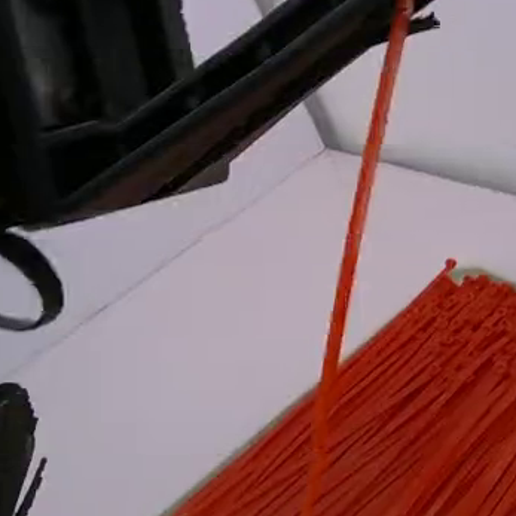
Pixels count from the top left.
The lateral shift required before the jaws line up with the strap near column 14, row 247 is 6.4 centimeters to the left.
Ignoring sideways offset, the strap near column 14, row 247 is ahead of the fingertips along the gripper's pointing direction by 3.7 centimeters.
